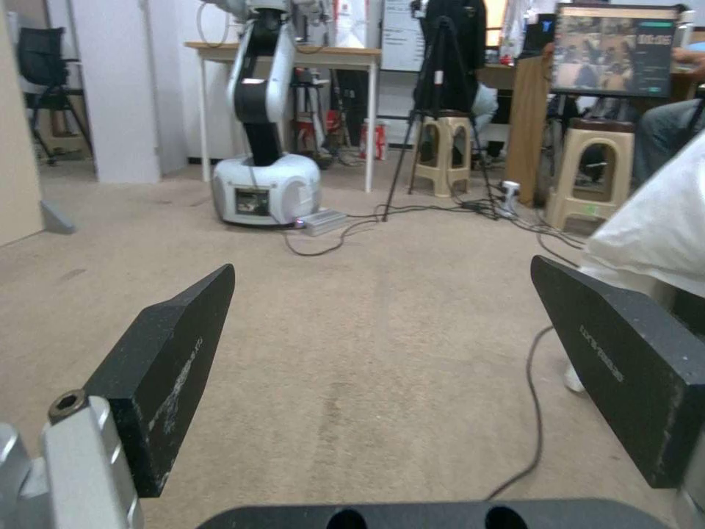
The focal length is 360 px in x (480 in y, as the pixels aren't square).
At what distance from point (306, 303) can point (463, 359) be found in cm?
49.9

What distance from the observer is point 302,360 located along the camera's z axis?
0.919 meters

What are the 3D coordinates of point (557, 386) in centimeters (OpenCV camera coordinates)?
(50.0, 22.5, 87.3)

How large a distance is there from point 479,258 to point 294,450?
1.093 meters

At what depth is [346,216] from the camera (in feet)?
6.290

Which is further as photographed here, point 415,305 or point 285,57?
point 285,57

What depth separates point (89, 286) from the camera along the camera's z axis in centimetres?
117.6

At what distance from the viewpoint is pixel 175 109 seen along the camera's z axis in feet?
8.886

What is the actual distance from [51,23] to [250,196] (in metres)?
2.325

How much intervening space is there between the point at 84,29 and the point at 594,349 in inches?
109.45

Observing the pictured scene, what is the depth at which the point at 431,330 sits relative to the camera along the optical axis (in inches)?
41.81

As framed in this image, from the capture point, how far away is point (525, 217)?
201.5cm

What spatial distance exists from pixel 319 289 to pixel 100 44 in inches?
76.95

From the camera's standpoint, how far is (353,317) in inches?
43.15

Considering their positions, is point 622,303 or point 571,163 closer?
point 622,303

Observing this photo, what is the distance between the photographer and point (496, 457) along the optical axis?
2.289ft

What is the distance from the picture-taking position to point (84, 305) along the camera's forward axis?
3.517 feet

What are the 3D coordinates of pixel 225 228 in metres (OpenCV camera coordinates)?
(-0.617, -0.131, 1.695)

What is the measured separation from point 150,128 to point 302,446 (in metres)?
2.194

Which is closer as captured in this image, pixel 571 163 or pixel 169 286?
pixel 169 286

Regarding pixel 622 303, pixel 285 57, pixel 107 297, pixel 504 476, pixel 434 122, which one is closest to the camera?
pixel 622 303

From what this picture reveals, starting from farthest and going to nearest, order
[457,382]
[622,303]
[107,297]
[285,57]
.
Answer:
1. [285,57]
2. [107,297]
3. [457,382]
4. [622,303]

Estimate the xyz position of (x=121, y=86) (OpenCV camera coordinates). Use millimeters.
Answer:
(-1448, -830, 2180)
